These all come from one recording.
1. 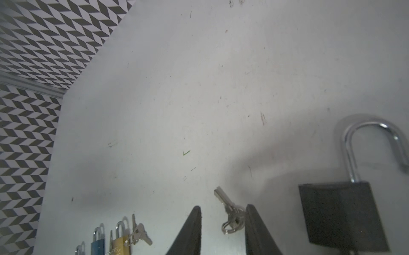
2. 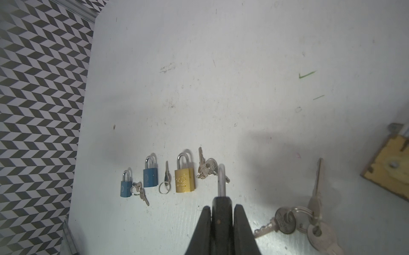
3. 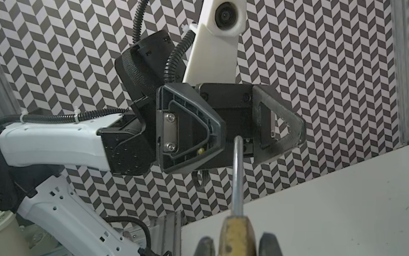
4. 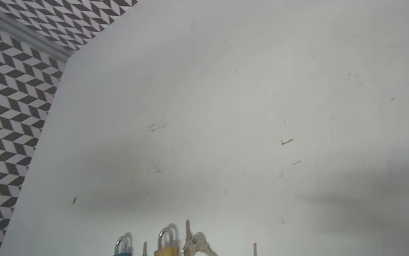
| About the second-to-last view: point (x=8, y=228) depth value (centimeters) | 74 |
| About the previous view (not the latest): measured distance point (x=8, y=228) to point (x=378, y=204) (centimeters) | 87 |
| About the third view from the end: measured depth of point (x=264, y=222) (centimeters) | 11 |
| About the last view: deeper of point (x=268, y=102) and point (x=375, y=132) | point (x=268, y=102) |
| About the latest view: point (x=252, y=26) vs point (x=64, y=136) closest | point (x=252, y=26) |
